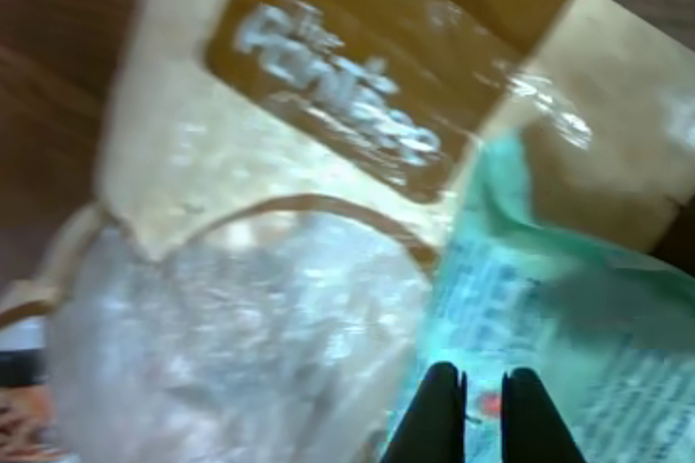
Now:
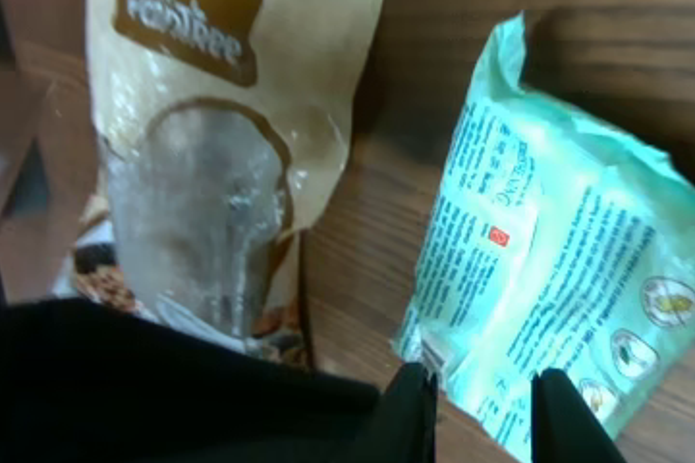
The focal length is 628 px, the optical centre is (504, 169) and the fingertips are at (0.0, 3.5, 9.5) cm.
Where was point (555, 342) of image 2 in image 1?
out of view
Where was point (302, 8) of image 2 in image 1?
[577, 117]
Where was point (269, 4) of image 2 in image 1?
[519, 97]
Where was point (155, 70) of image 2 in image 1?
[259, 139]
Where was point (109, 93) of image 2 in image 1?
[157, 154]
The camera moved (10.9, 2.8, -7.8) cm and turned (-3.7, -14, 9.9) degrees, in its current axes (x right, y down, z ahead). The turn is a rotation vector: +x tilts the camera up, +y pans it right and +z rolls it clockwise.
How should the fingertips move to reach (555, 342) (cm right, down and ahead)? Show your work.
In image 1: out of view, so can't triangulate
Estimated depth ≈ 15.5 cm
Right of the camera = (x − centre x) × depth ÷ focal length = (555 − 504) × 15.5 ÷ 628 = 1.3 cm
Down from the camera = (y − centre y) × depth ÷ focal length = (342 − 169) × 15.5 ÷ 628 = 4.3 cm
From the fingertips = (right, down, depth) − fingertips = (1.3, 4.3, 15.5) − (0.0, 3.5, 9.5) = (1.3, 0.8, 6.0) cm
Is that point where the fingertips would close? no
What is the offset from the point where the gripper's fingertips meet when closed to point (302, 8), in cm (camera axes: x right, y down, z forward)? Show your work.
In image 1: (577, 117)
Lens distortion: small
With the camera's turn undone = (577, 117) rotated by (3.7, 14, -9.9) degrees = (726, 45)
Shift in x = 726 − 302 = 424 px
Pixels from centre = 726 − 504 = 222 px
Depth = (focal length × move right − pixels from centre × move ahead) ÷ shift = (628 × 10.9 − 222 × (-7.8)) ÷ 424 = (6845.2 − (-1731.6)) ÷ 424 = 8576.8 ÷ 424 = 20.2 cm
Right of the camera = (x − centre x) × depth ÷ focal length = (302 − 504) × 20.2 ÷ 628 = -6.5 cm
Down from the camera = (y − centre y) × depth ÷ focal length = (8 − 169) × 20.2 ÷ 628 = -5.2 cm
From the fingertips = (right, down, depth) − fingertips = (-6.5, -5.2, 20.2) − (0.0, 3.5, 9.5) = (-6.5, -8.7, 10.7) cm
Is that point where the fingertips would close? no
